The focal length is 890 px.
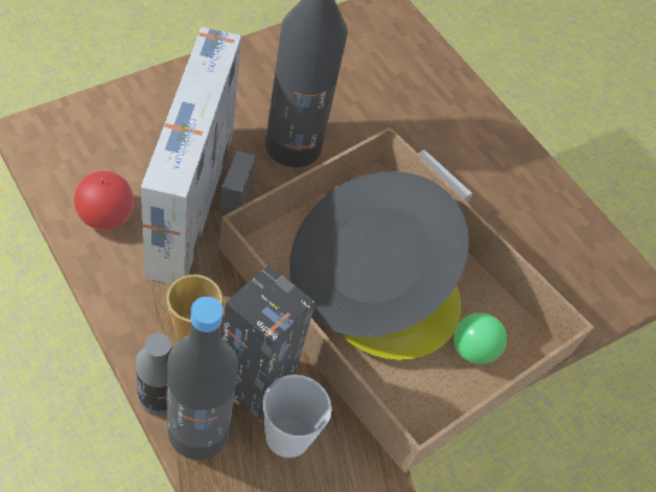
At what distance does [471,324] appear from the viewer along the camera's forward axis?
116.2cm

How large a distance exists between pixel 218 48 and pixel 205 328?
479 millimetres

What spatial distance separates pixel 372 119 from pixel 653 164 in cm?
114.9

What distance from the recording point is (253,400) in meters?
1.079

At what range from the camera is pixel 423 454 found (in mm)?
1077

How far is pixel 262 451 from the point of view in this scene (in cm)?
108.4

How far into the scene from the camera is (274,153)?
4.397 feet

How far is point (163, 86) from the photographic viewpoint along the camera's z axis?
4.612ft

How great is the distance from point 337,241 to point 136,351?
315mm

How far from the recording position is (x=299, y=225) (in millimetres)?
1285

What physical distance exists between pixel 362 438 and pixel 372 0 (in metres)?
0.821

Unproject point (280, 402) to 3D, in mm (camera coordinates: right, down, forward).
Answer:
(-58, 192, 1080)

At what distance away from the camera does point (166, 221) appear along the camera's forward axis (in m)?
1.079

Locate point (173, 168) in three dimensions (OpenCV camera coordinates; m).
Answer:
(-0.185, -0.093, 1.053)

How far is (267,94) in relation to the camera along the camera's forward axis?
1429mm

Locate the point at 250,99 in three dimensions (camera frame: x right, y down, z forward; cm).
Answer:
(-12.3, -23.3, 141.7)

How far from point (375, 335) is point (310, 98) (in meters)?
0.340
